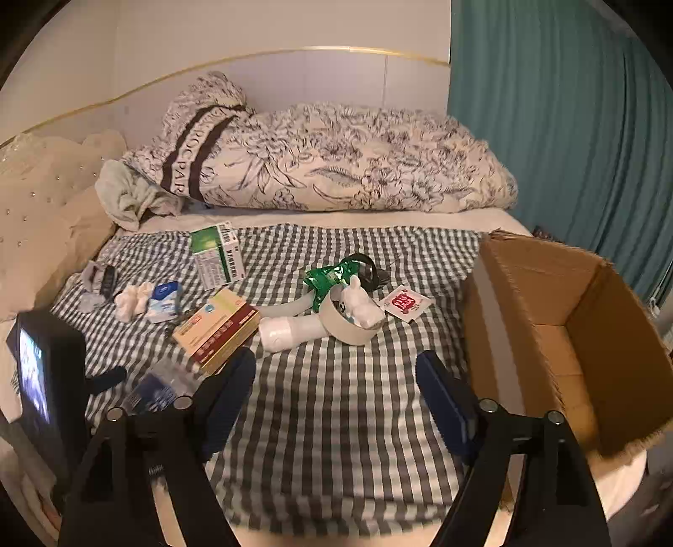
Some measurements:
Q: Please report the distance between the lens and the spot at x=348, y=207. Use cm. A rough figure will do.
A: Close to 61 cm.
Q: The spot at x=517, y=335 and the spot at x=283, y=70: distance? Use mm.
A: Looks like 1380 mm.
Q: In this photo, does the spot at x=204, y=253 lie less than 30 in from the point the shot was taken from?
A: Yes.
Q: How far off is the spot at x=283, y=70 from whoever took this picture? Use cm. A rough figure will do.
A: It's 93 cm away.
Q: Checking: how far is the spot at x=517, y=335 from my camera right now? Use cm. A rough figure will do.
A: The depth is 17 cm.
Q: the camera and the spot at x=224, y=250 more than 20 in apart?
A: No.
